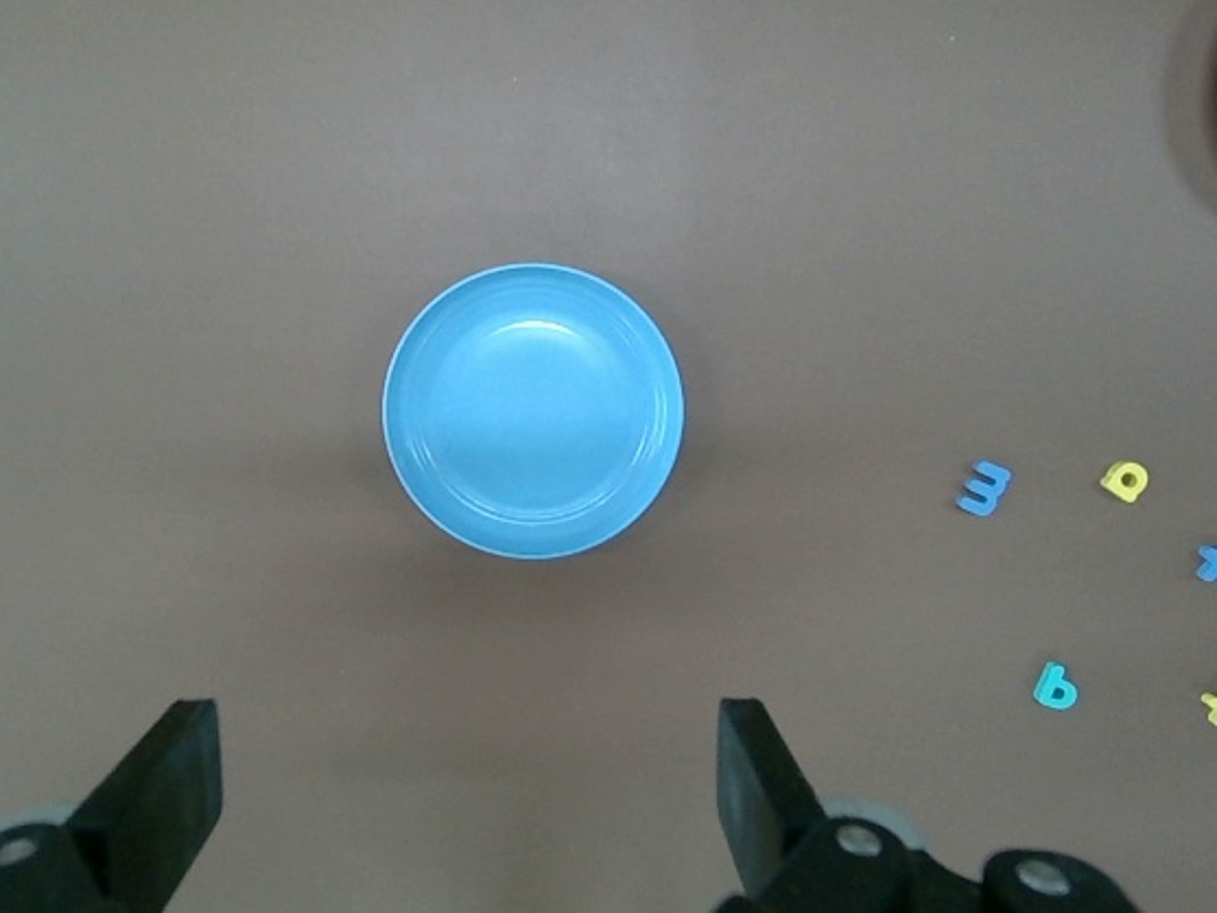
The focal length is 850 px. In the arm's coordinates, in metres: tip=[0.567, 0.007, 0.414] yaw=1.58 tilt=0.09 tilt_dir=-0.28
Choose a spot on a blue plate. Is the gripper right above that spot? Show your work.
Blue plate: at (534, 389)
Spot straight below the gripper: (524, 384)
Error right in the picture ≈ 0.007 m
Error up in the picture ≈ -0.004 m
Picture right, in the arm's axes = (cos(yaw), sin(yaw)) = (cos(1.58), sin(1.58)) = (-0.009, 1.000)
Picture up, in the arm's axes = (-sin(yaw), cos(yaw)) = (-1.000, -0.009)
Move = error right × picture right + error up × picture up = 0.007 × (-0.009, 1.000) + (-0.004) × (-1.000, -0.009) = (0.004, 0.007) m
New position = tip + move = (0.567, 0.007) + (0.004, 0.007) = (0.571, 0.014) m
Distance to move = √(0.004² + 0.007²) = 0.008 m
Lined up (within 0.02 m)? 0.008 < 0.02, so yes
